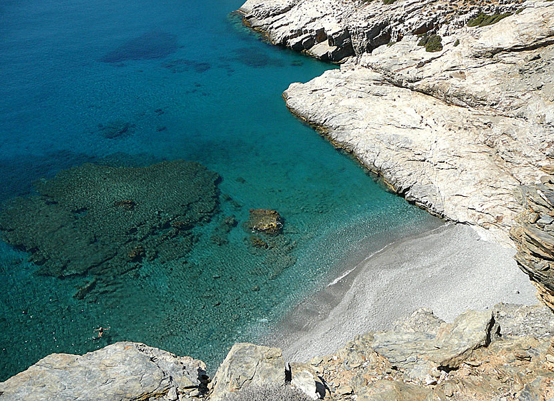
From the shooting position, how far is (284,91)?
1989 inches

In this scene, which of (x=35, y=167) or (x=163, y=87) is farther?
(x=163, y=87)

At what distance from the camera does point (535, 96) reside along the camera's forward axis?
3275 centimetres

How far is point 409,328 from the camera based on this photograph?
22.4 metres

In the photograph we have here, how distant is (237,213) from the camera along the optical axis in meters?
33.6

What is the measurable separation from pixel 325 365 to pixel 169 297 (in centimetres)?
1205

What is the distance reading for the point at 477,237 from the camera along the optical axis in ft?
96.8

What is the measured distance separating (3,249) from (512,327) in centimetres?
3371

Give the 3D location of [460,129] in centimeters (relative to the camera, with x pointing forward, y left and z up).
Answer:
(3525, -1597, 620)

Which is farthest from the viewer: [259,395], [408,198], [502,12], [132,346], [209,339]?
[502,12]

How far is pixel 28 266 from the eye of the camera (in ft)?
95.3

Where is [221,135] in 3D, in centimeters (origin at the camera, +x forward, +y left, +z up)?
(4388, 595, 700)

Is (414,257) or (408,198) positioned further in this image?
(408,198)

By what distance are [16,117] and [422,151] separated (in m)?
45.1

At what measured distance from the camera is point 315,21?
6084 cm

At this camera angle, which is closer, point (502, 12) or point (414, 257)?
point (414, 257)

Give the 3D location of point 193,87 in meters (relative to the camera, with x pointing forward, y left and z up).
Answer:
(53.25, 10.90, 14.89)

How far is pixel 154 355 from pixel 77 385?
11.0 feet

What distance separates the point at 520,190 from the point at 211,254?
818 inches

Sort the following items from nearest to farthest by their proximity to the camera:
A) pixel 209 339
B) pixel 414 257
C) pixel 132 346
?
pixel 132 346
pixel 209 339
pixel 414 257

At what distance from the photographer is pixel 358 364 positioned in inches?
738

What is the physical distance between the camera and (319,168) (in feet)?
126

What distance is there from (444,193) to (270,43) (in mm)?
43114
